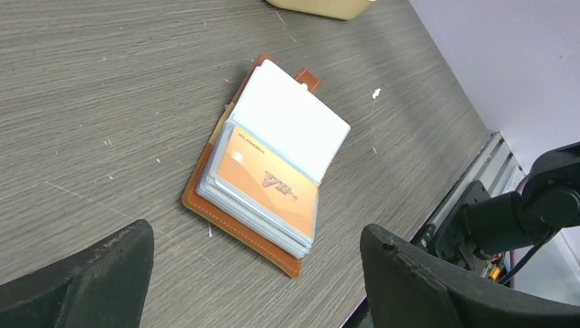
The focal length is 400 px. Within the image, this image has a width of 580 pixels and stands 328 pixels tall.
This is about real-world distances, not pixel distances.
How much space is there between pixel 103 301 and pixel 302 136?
244mm

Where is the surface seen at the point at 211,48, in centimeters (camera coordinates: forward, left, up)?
(33.0, 6.6, 9.6)

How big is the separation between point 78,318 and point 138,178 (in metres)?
0.165

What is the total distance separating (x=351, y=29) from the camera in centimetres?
51.2

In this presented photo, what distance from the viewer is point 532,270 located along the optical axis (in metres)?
0.574

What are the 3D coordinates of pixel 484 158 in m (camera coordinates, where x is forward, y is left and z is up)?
(0.625, -0.295, 0.008)

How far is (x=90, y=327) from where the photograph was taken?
89 millimetres

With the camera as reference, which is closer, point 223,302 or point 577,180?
point 223,302

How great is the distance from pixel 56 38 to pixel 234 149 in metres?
0.132

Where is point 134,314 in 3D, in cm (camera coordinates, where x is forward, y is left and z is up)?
(12.0, 4.9, -4.8)

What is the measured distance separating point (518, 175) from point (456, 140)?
186 millimetres

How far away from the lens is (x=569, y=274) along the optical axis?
66.5 cm

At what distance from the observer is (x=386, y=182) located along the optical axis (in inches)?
16.55

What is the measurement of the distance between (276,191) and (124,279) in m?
0.179

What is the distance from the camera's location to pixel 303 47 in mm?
423

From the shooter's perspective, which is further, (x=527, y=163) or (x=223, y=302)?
(x=527, y=163)

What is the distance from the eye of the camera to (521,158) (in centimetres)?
72.1

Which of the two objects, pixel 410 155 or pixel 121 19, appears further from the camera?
pixel 410 155

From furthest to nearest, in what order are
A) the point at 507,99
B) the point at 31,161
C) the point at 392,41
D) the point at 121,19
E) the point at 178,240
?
the point at 507,99 > the point at 392,41 > the point at 121,19 > the point at 178,240 > the point at 31,161

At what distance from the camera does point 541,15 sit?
2.065 feet

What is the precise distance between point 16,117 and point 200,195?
0.112 meters

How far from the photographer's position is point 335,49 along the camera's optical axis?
0.465 m

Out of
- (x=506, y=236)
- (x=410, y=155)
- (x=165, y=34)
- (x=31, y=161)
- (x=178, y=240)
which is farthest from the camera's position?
(x=410, y=155)
